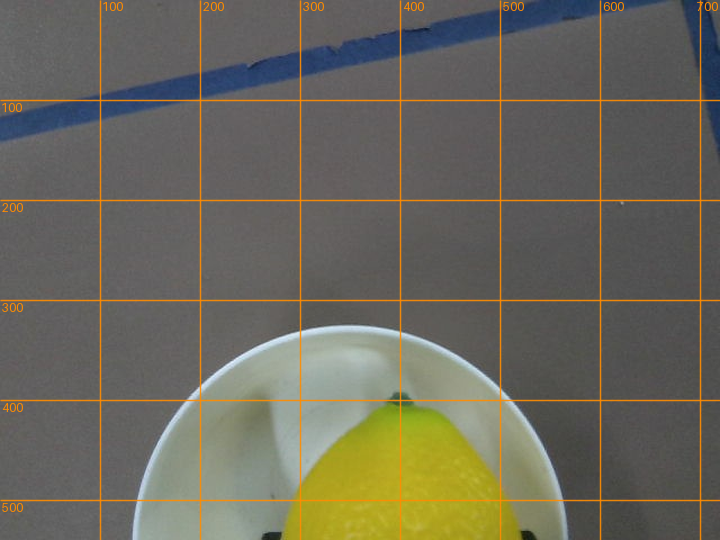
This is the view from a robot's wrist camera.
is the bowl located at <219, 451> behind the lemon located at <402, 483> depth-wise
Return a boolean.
True
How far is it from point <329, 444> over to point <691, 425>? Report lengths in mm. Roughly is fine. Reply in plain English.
My estimate is 129 millimeters.
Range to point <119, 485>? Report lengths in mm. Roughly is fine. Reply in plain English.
I'd estimate 193 millimeters.
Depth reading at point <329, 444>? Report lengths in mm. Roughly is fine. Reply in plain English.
Roughly 187 millimeters from the viewpoint.
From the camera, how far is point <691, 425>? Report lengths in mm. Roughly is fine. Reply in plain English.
185 millimeters from the camera.
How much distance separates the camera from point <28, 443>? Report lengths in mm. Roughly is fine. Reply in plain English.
Somewhere near 195 millimeters.
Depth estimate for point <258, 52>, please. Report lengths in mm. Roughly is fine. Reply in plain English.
The depth is 195 millimeters.
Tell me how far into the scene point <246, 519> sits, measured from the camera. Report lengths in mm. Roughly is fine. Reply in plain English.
Roughly 180 millimeters.
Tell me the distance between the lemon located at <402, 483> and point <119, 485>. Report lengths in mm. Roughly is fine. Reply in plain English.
Best guess: 121 millimeters.
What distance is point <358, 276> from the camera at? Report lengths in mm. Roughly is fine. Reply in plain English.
It's roughly 191 millimeters from the lens.
